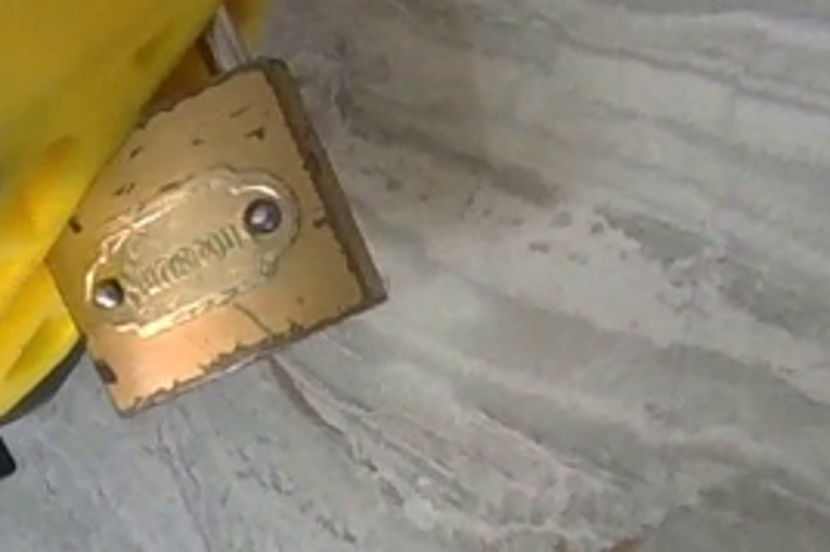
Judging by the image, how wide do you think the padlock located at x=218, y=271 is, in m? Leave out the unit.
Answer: 0.023
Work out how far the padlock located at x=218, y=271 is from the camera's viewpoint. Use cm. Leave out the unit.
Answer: 9.1
